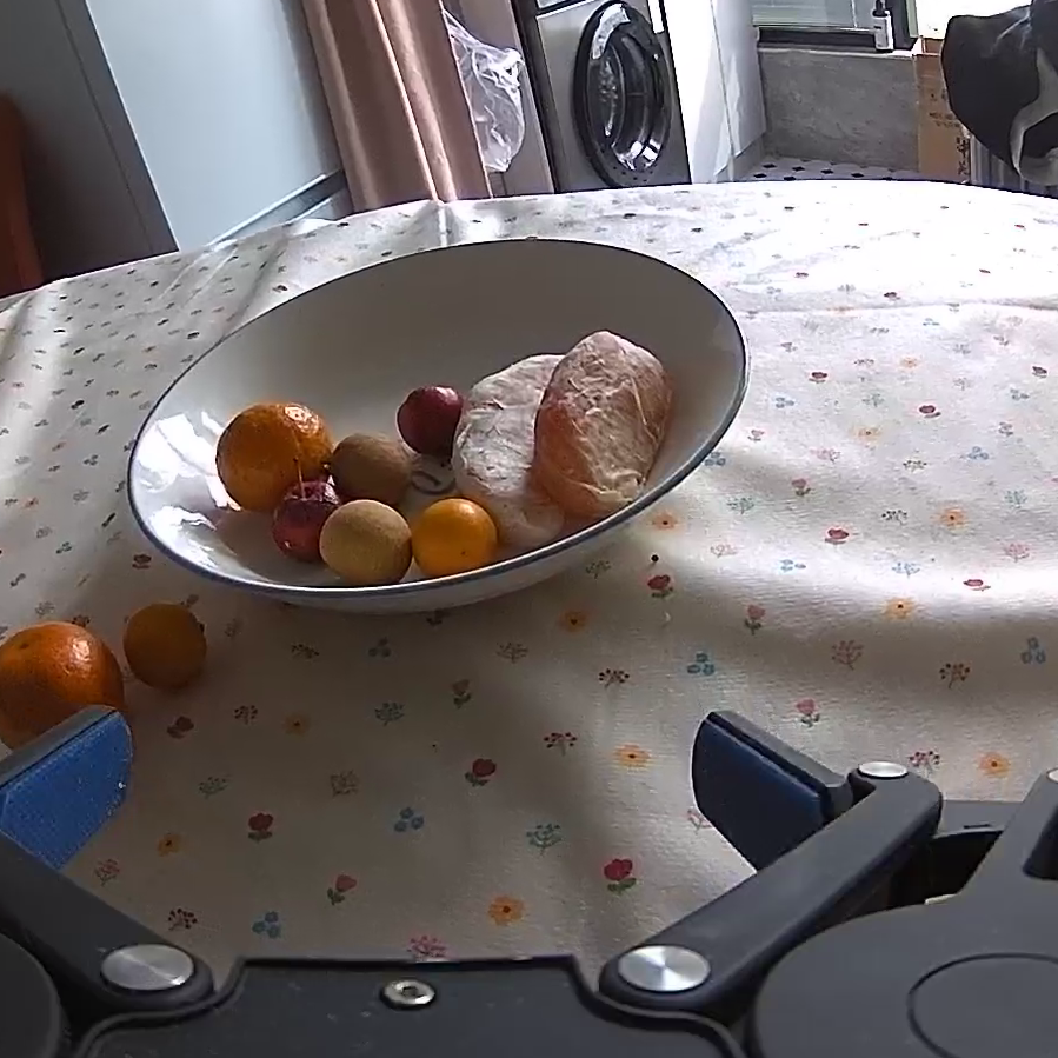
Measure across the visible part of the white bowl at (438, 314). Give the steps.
Actual size ≈ 19.6 cm
Edges: (138, 519), (741, 338)
Size in the image = √((741 − 138)² + (519 − 338)²) = 630 px
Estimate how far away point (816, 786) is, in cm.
9.3
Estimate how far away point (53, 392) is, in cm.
45.6
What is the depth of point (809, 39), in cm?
226.2
